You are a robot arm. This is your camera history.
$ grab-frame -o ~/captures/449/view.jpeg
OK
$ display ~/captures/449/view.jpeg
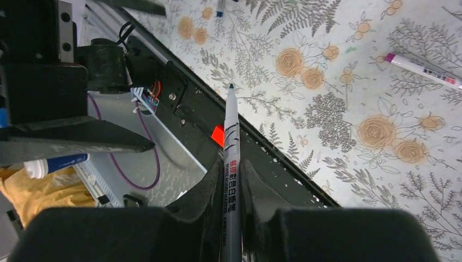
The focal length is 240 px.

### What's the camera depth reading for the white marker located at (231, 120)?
about 163 mm

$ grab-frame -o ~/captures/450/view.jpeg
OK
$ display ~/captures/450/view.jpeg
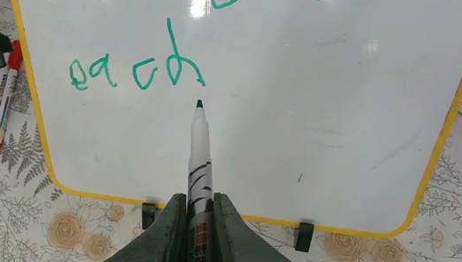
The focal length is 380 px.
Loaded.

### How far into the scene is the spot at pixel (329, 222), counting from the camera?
about 351 mm

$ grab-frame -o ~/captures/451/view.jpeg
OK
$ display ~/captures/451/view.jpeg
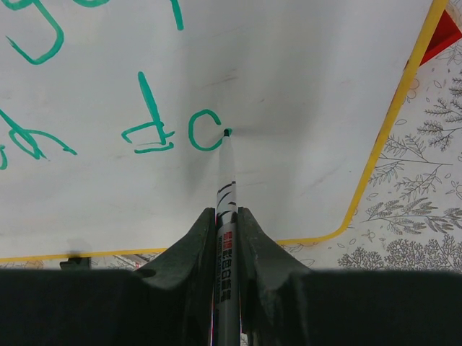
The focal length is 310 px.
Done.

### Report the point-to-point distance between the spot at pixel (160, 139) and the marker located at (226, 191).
about 61 mm

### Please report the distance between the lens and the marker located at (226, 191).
about 151 mm

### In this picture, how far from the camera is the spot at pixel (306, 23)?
about 139 mm

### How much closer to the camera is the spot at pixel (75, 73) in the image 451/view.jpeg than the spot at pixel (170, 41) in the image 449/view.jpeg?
309 mm

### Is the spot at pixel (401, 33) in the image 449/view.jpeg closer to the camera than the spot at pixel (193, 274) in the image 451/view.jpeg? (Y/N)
N

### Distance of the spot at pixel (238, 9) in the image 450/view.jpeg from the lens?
about 280 mm

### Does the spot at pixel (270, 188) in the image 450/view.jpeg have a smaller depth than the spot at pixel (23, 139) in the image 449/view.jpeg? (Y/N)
N

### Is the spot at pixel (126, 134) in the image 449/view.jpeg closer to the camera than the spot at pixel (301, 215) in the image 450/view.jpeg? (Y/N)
Y

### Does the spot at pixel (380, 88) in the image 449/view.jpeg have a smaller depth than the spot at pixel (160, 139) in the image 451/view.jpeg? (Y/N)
N

